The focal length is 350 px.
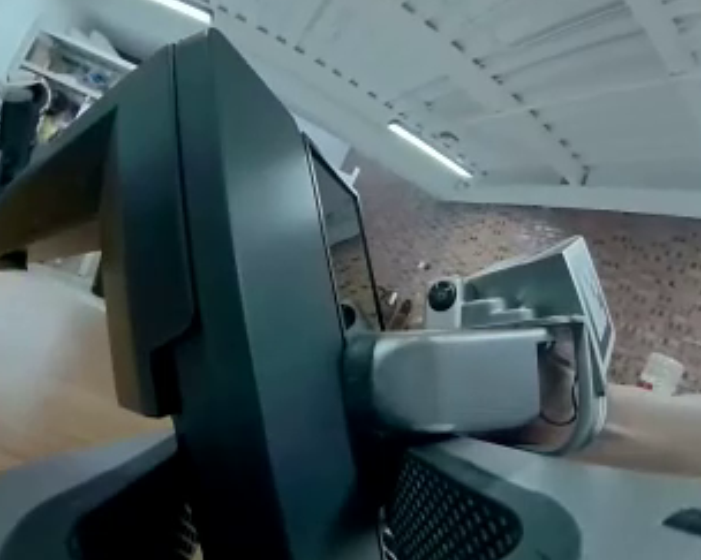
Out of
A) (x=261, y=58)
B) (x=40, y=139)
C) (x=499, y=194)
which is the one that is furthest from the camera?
(x=499, y=194)

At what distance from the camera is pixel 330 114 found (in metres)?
3.612

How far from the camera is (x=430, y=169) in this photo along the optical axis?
4.193 m

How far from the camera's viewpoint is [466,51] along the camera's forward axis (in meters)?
2.193

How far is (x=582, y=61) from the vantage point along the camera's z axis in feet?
5.794

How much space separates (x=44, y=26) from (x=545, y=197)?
5.244 m

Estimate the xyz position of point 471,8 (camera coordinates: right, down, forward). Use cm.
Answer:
(81.4, -165.7, 174.9)

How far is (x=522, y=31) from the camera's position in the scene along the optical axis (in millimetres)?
1767

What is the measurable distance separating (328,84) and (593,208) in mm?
2833

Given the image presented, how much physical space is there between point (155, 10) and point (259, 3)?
4.184 ft

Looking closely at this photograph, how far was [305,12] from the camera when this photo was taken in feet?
7.697

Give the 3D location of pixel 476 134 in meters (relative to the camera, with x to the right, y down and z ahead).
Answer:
(1.334, -1.468, 3.341)

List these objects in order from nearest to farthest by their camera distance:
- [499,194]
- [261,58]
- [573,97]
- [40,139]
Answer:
[40,139] < [573,97] < [261,58] < [499,194]

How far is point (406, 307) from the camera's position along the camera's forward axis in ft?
14.375

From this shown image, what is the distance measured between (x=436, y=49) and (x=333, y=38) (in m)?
1.015

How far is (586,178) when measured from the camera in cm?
294.7

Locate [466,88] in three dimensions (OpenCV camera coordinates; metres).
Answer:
(0.924, -1.426, 2.368)

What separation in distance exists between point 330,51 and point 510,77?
1653 millimetres

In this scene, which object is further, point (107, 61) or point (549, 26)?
point (107, 61)

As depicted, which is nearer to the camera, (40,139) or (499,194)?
(40,139)

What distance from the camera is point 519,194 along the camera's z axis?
11.596ft

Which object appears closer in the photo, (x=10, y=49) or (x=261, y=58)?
(x=10, y=49)

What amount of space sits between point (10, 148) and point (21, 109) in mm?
243
